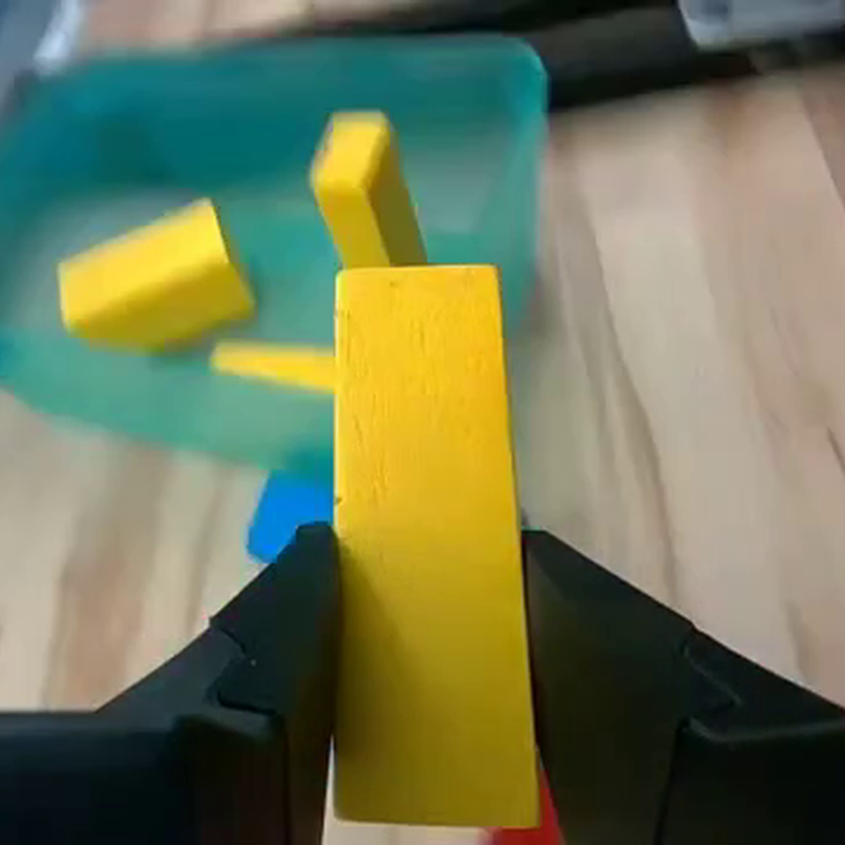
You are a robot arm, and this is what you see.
Prompt: If you use the yellow block near 151,285 as a reference, is the blue block near 296,501 on the left or the right in the photo?
[a] right
[b] left
Response: [a] right

Prompt: If the blue block near 296,501 were slid to the yellow block near 151,285, which way would it move in the image, down or up?
[a] up
[b] down
Response: [a] up

Prompt: The gripper's maximum opening is 0.02 m. Is the yellow block near 151,285 narrow enough to go between the fingers?
[a] No
[b] Yes
Response: [a] No

